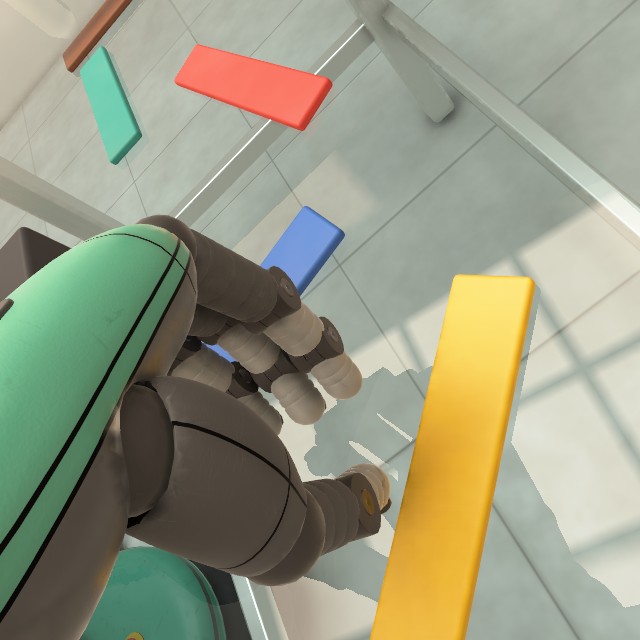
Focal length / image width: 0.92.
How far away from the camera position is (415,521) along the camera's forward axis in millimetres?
185

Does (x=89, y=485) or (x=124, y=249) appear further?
(x=124, y=249)

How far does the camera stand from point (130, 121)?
0.381m

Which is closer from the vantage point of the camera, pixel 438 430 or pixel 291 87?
pixel 438 430

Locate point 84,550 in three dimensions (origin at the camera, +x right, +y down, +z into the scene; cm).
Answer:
(-3.1, 3.0, 7.8)

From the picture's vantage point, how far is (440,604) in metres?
0.173

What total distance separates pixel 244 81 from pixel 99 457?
280mm

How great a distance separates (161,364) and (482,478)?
11.2cm

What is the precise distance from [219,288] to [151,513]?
0.226 ft

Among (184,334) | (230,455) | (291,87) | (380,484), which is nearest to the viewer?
(230,455)

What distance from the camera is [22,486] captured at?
74 millimetres

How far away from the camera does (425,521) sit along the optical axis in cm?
18.3

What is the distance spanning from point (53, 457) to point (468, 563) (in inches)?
5.23

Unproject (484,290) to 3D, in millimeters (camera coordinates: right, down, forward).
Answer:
(55, -10, 198)

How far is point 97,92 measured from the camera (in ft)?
1.392

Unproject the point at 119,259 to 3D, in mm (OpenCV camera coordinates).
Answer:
(-39, -12, 115)

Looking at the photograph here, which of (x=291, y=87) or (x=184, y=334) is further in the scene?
(x=291, y=87)

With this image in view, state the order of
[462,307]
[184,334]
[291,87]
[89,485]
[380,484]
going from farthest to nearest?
[291,87] > [462,307] > [380,484] > [184,334] > [89,485]

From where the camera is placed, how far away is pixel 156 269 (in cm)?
11.8

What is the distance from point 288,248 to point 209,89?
0.138 meters

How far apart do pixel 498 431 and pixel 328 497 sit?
6.5cm

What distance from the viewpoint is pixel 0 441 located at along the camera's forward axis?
0.077 meters

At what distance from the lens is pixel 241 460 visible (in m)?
0.103
